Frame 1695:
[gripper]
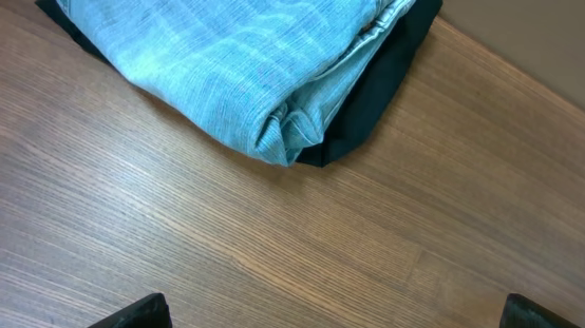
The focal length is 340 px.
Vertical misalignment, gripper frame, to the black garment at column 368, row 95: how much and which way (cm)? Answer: 0.7 centimeters up
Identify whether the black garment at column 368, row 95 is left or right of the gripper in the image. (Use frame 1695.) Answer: right
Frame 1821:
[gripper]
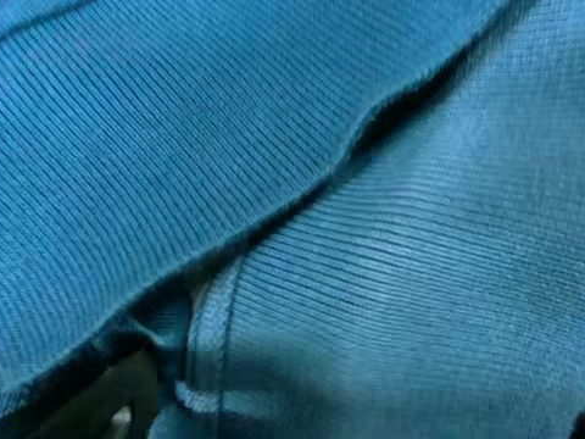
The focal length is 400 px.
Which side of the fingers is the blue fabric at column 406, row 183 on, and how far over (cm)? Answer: 1.8 centimeters to the right
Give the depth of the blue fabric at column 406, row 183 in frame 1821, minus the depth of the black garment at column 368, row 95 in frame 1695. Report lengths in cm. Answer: -24.8 centimeters
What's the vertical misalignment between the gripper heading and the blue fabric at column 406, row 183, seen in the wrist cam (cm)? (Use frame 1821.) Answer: 3.9 centimeters up
